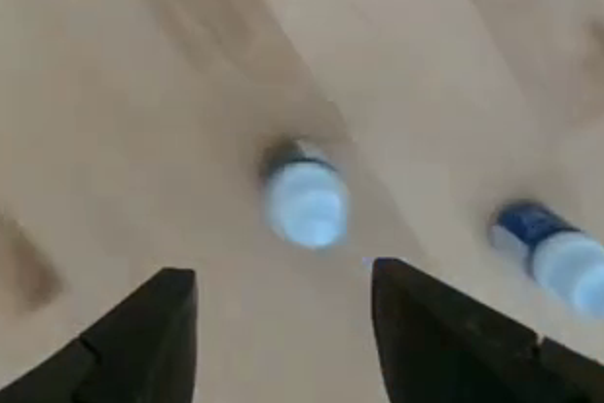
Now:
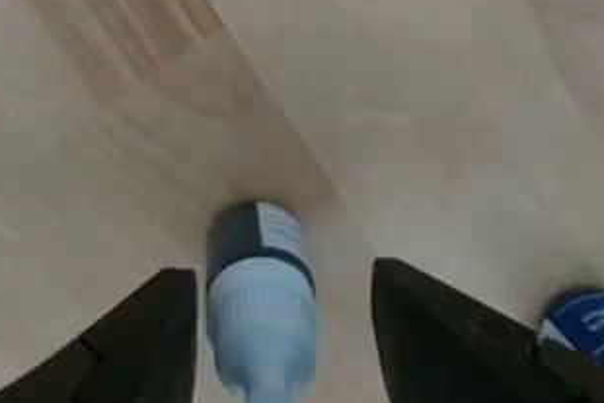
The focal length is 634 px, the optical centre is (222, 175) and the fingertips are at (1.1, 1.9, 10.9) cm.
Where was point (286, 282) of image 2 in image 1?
[321, 180]
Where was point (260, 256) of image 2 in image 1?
[303, 161]
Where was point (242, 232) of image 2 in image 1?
[288, 154]
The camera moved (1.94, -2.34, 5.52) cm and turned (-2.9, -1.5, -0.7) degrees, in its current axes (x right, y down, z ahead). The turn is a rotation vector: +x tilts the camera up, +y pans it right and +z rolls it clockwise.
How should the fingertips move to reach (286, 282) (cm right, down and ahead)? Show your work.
In image 1: (321, 180)
Lens distortion: small
Corrected for the turn = (321, 180) rotated by (2.9, 1.5, 0.7) degrees = (338, 149)
Disparity in y = 149 − 282 = -133 px
Pixels from centre = 149 − 175 = -26 px
Depth = (focal length × move down − pixels from centre × move ahead) ÷ disparity = (634 × (-2.34) − (-26) × 5.52) ÷ (-133) = (-1483.56 − (-143.52)) ÷ (-133) = -1340.04 ÷ (-133) = 10.1 cm
Right of the camera = (x − centre x) × depth ÷ focal length = (286 − 222) × 10.1 ÷ 634 = 1.0 cm
Down from the camera = (y − centre y) × depth ÷ focal length = (282 − 175) × 10.1 ÷ 634 = 1.7 cm
From the fingertips = (right, down, depth) − fingertips = (1.0, 1.7, 10.1) − (1.1, 1.9, 10.9) = (-0.1, -0.2, -0.8) cm
Between the fingers? yes
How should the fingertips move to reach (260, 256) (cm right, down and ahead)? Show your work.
In image 1: (303, 161)
Lens distortion: small
Corrected for the turn = (303, 161) rotated by (2.9, 1.5, 0.7) degrees = (321, 130)
Disparity in y = 130 − 256 = -126 px
Pixels from centre = 130 − 175 = -45 px
Depth = (focal length × move down − pixels from centre × move ahead) ÷ disparity = (634 × (-2.34) − (-45) × 5.52) ÷ (-126) = (-1483.56 − (-248.4)) ÷ (-126) = -1235.16 ÷ (-126) = 9.8 cm
Right of the camera = (x − centre x) × depth ÷ focal length = (260 − 222) × 9.8 ÷ 634 = 0.6 cm
Down from the camera = (y − centre y) × depth ÷ focal length = (256 − 175) × 9.8 ÷ 634 = 1.3 cm
From the fingertips = (right, down, depth) − fingertips = (0.6, 1.3, 9.8) − (1.1, 1.9, 10.9) = (-0.5, -0.6, -1.1) cm
Between the fingers? yes
